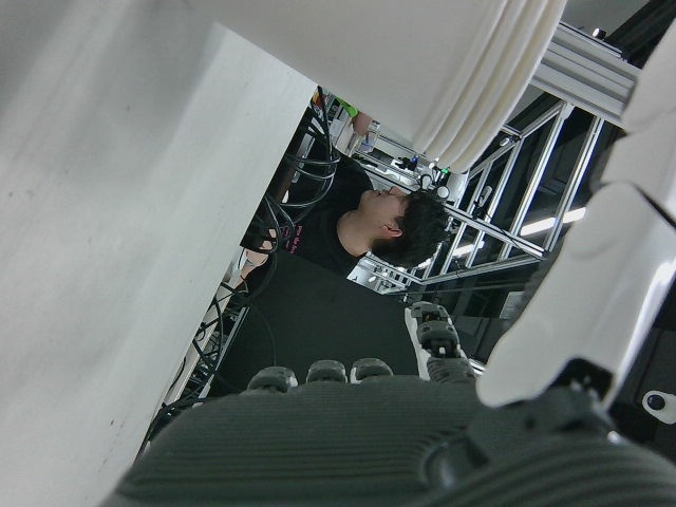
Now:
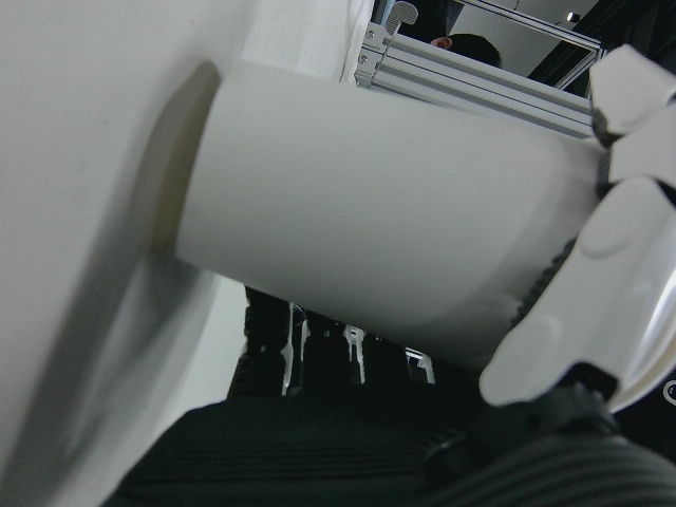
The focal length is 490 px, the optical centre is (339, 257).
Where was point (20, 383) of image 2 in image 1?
out of view
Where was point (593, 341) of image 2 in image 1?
moved
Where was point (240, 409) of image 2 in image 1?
on the gripper
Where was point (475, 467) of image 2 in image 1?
on the gripper
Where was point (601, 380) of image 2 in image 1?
on the gripper
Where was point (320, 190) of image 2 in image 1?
out of view
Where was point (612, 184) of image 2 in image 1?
on the gripper
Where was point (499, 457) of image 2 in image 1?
on the gripper
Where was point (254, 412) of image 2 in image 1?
on the gripper
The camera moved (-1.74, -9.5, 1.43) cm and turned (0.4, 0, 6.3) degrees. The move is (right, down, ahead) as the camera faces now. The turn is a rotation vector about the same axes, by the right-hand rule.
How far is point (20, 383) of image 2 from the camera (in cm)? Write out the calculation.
Same point in image 1: out of view, so can't triangulate
Estimated depth ≈ 8.4 cm
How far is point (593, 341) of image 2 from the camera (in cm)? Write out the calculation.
Same point in image 1: it moved, so can't triangulate
Estimated depth ≈ 7.4 cm
